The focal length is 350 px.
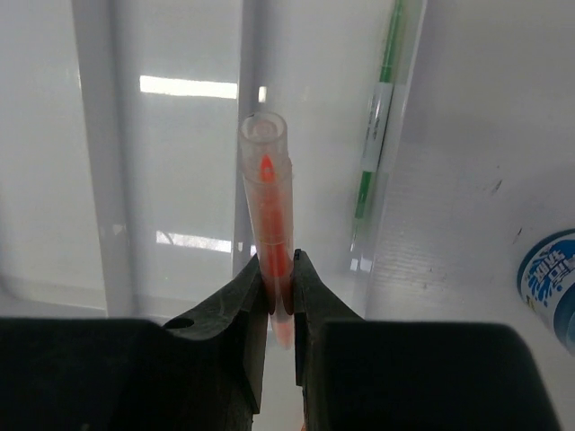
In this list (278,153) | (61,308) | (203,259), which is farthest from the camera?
(61,308)

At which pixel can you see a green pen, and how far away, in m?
(377, 126), 0.194 m

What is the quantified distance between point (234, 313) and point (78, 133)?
19.1cm

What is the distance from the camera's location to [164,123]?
0.680 ft

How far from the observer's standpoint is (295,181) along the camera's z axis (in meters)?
0.214

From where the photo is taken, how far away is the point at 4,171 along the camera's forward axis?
0.737 ft

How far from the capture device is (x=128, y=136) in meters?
0.211

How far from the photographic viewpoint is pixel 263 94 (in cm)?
19.7

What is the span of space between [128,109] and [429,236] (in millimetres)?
199

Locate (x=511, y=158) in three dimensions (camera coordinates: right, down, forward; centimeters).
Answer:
(12.6, -3.2, 20.3)

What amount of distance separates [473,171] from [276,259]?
0.149m

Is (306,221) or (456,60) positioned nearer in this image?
(456,60)

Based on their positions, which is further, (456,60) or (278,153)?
(456,60)

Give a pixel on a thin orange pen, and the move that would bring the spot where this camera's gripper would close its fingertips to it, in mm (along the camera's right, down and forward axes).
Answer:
(267,189), offset (-2, -26, -49)

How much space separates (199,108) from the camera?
0.203m

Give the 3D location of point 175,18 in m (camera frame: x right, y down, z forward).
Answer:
(-0.064, -0.104, 0.187)

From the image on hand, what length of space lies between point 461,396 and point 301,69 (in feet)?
0.614

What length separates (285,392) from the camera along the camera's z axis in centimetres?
27.9

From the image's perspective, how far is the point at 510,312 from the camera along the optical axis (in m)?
0.239

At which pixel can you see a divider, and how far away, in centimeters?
(247, 90), 19.7 centimeters
